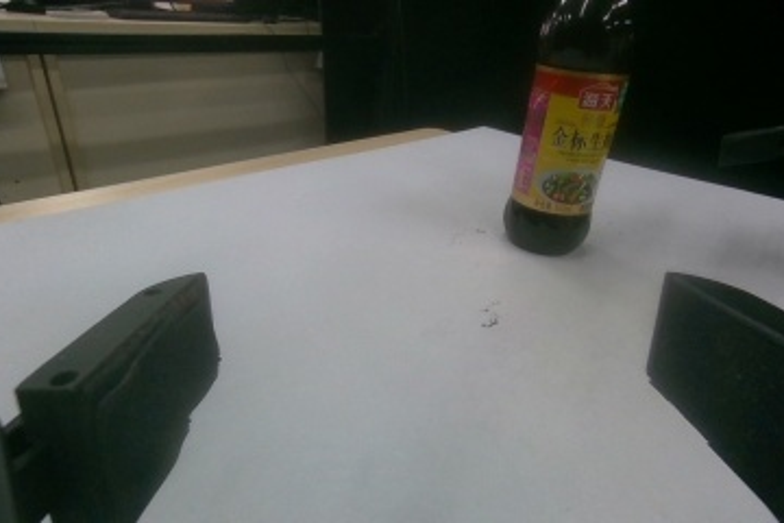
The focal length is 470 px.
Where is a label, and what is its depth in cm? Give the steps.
Pixel: (578, 99)
Endpoints: (554, 211), (582, 72)
Size in the image = sqrt((582 - 554)**2 + (211 - 72)**2) = 142 px
Actual size ~ 9.4 cm
Depth = focal length * actual size / size in the image = 470 * 9.4 / 142 = 31.1 cm
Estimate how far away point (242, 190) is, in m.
0.43
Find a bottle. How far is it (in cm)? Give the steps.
Pixel: (586, 29)
Endpoints: (528, 116), (613, 133)
Size in the image = sqrt((613 - 528)**2 + (133 - 116)**2) = 87 px
Actual size ~ 5.8 cm
Depth = focal length * actual size / size in the image = 470 * 5.8 / 87 = 31.3 cm
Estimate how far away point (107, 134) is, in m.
1.37
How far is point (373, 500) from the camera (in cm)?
17.5
